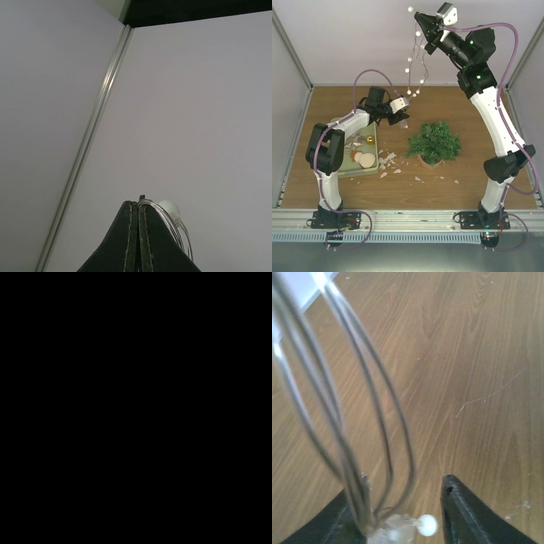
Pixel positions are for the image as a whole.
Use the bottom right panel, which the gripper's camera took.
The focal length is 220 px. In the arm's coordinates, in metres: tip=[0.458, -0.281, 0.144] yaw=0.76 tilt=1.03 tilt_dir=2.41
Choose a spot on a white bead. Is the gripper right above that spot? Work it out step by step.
White bead: pixel (427, 524)
Where the gripper would land: (424, 523)
Gap right in the image ≈ 0.003 m
Gap up in the image ≈ -0.001 m
Image right, in the arm's axes = (cos(yaw), sin(yaw)) = (cos(0.76), sin(0.76)) = (0.725, 0.689)
Image up, in the arm's axes = (-sin(yaw), cos(yaw)) = (-0.689, 0.725)
Move = gap right * image right + gap up * image up = 0.003 * (0.725, 0.689) + (-0.001) * (-0.689, 0.725) = (0.003, 0.001) m
New position = tip + move = (0.458, -0.281) + (0.003, 0.001) = (0.461, -0.280) m
Distance to move = sqrt(0.003^2 + 0.001^2) = 0.003 m
Lined up (within 0.02 m)? 0.003 < 0.02, so yes
